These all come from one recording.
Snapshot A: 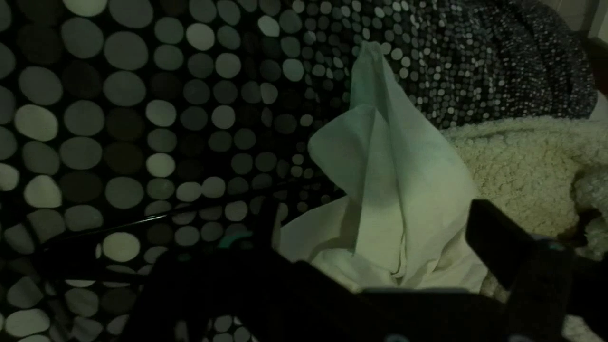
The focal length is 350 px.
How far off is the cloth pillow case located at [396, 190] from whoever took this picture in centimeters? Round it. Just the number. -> 34
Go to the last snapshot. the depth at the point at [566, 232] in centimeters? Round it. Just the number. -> 45
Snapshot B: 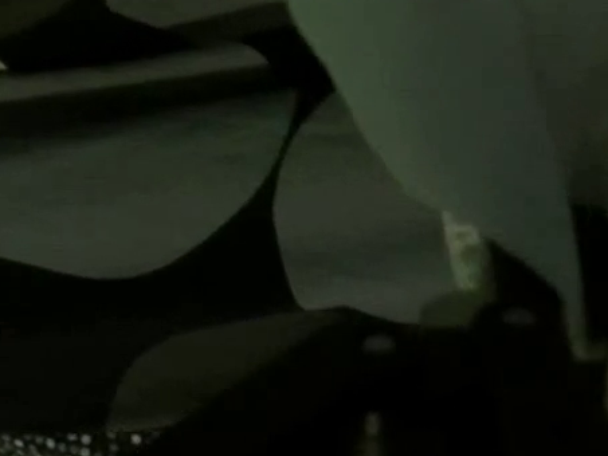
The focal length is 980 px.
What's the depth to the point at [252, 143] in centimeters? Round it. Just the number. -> 32
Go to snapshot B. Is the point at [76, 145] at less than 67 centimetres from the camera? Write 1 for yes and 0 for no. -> 1
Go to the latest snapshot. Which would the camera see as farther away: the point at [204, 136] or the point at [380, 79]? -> point at [204, 136]
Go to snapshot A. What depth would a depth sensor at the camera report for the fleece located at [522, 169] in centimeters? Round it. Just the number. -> 42
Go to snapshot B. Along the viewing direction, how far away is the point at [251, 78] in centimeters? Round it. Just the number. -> 33
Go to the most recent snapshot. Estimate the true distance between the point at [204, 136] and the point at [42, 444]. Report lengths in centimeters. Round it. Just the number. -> 14
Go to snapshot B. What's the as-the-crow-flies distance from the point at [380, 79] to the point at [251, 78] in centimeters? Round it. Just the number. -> 17
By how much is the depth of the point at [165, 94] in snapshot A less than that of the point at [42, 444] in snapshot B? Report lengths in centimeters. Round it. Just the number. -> 7
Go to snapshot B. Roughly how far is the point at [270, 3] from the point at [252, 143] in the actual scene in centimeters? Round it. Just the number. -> 5
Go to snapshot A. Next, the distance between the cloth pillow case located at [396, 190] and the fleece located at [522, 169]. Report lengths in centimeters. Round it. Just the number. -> 19
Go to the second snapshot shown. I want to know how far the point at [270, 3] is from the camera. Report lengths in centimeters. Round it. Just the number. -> 32
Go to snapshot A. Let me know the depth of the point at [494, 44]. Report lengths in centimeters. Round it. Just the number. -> 50
